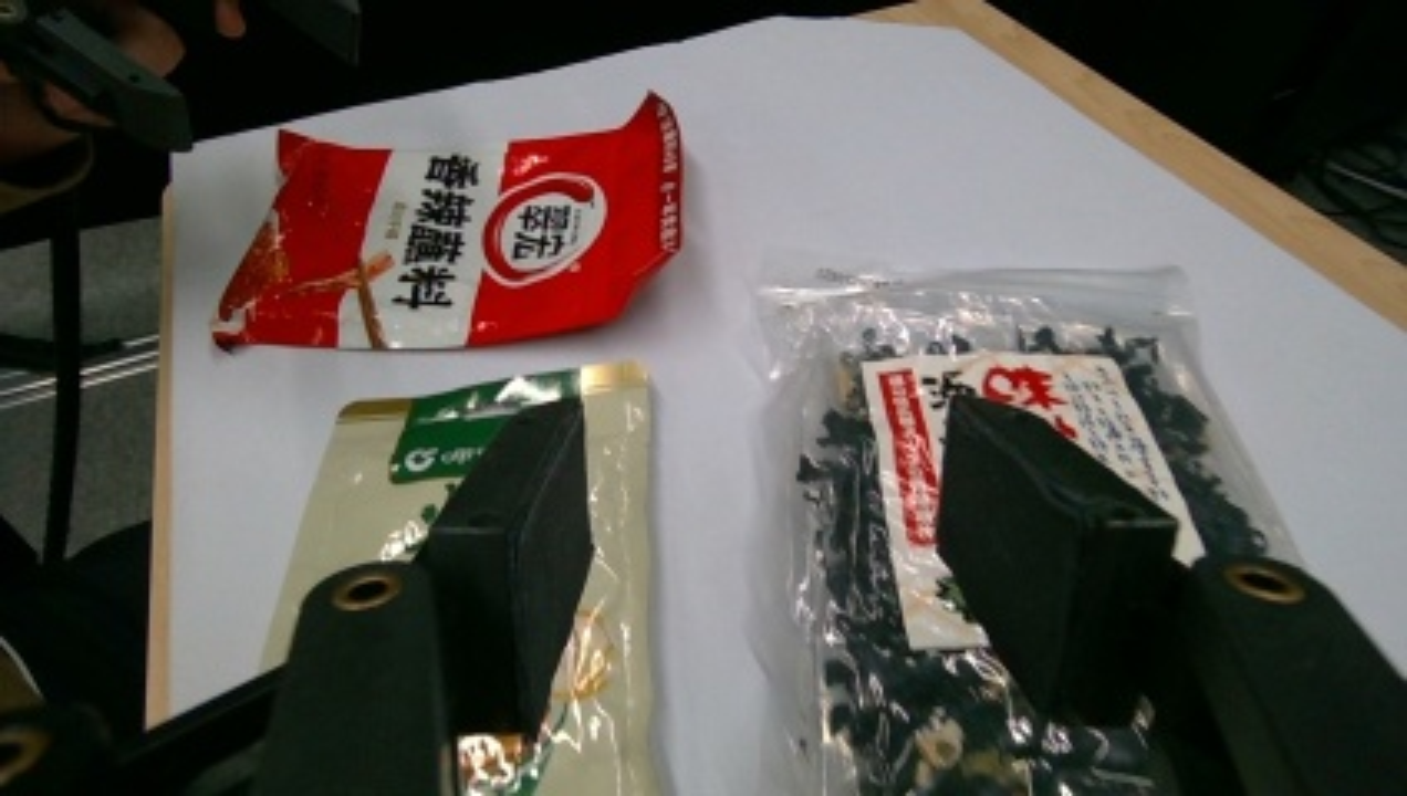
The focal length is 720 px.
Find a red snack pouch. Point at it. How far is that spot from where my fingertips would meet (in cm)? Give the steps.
Where the fingertips would meet: pixel (759, 440), depth ~ 11.2 cm
Red snack pouch: pixel (482, 243), depth ~ 35.8 cm
Forward = object depth - fingertip depth = 35.8 - 11.2 = 24.6 cm
Right of the fingertips ~ -11.8 cm
Down from the fingertips ~ -8.3 cm
Total distance = sqrt(forward**2 + right**2 + down**2) = sqrt(24.6**2 + (-11.8)**2 + (-8.3)**2) = 28.5 cm
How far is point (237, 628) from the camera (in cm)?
24.2
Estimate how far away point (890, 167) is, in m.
0.40
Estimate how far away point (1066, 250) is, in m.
0.36
